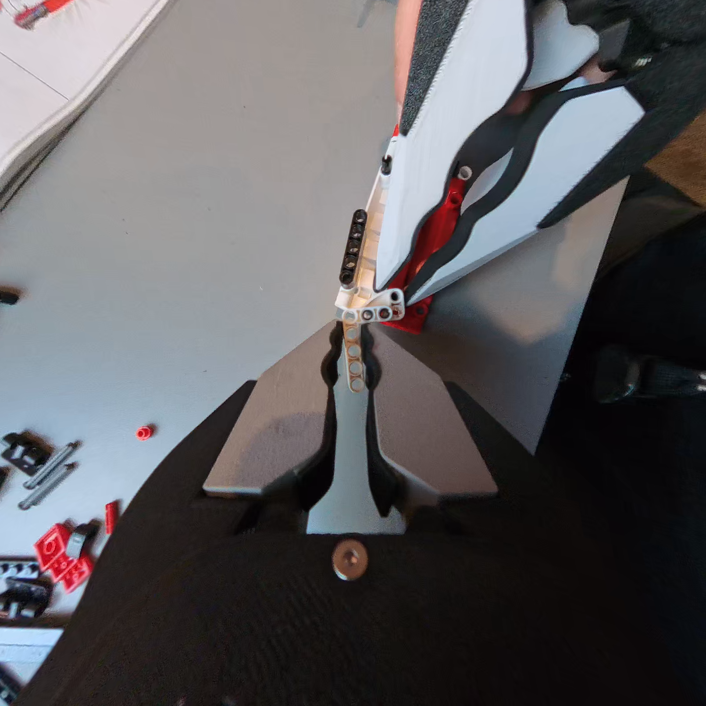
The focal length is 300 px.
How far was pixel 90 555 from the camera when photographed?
161mm

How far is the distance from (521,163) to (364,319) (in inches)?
3.26

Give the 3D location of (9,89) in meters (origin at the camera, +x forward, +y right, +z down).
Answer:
(0.186, -0.215, -0.165)

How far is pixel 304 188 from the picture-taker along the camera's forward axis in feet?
0.58

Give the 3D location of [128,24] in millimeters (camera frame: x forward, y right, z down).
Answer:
(190, -144, -211)

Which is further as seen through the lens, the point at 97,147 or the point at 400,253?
the point at 97,147

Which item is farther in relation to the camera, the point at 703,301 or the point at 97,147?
the point at 97,147

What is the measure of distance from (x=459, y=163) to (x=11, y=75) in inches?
11.30

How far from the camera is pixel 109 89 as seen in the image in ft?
0.62

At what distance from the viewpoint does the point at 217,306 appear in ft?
0.56

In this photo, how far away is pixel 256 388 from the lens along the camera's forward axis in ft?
0.30

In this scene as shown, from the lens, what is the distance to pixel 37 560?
162 millimetres

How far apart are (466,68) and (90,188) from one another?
0.22m

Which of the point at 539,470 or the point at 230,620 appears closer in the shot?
the point at 230,620

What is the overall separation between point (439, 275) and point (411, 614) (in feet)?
0.39

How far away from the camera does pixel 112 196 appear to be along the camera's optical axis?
18.2 centimetres

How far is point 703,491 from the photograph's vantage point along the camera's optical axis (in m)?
0.11
